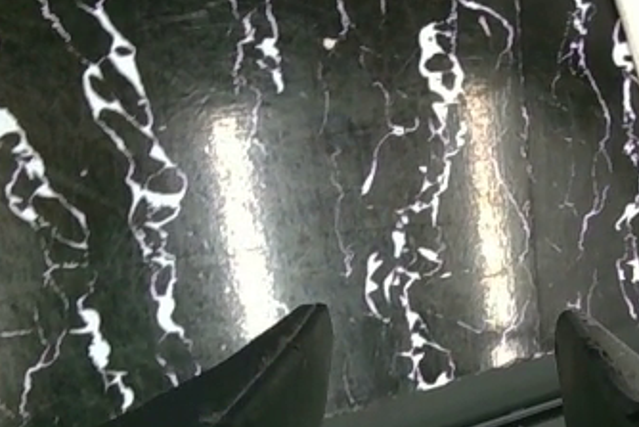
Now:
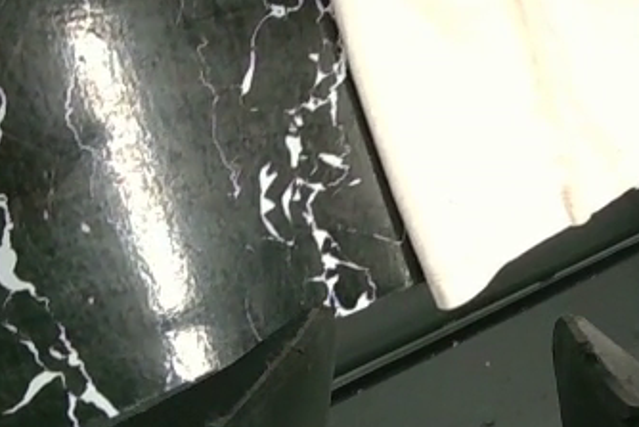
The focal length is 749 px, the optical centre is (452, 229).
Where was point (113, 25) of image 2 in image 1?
[272, 134]
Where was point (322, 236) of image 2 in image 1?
[413, 317]
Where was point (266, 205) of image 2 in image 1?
[371, 286]
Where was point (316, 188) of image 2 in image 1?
[413, 276]
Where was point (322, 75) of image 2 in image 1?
[428, 184]
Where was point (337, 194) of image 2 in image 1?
[430, 283]
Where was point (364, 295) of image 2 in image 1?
[444, 374]
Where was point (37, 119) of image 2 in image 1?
[207, 200]
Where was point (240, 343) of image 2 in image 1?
[335, 401]
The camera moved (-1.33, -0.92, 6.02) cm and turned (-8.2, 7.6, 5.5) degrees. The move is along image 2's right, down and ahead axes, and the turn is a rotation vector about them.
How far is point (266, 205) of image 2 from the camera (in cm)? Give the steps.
Same point in image 1: (371, 286)
Lens distortion: small
Without the rotation = (371, 286) rotated by (8.2, -7.6, -5.5) degrees = (269, 191)
Disparity in y = 191 - 205 = -14 px
Pixels from centre = 191 - 229 = -38 px
Depth = (focal length × move down - pixels from centre × move ahead) / disparity = (749 × (-0.92) - (-38) × 6.02) / (-14) = (-689.08 - (-228.76)) / (-14) = -460.32 / (-14) = 32.9 cm
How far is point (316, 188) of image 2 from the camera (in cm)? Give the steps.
Same point in image 1: (413, 276)
Lens distortion: small
Without the rotation = (413, 276) rotated by (8.2, -7.6, -5.5) degrees = (312, 177)
Disparity in y = 177 - 188 = -11 px
Pixels from centre = 177 - 229 = -52 px
Depth = (focal length × move down - pixels from centre × move ahead) / disparity = (749 × (-0.92) - (-52) × 6.02) / (-11) = (-689.08 - (-313.04)) / (-11) = -376.04 / (-11) = 34.2 cm
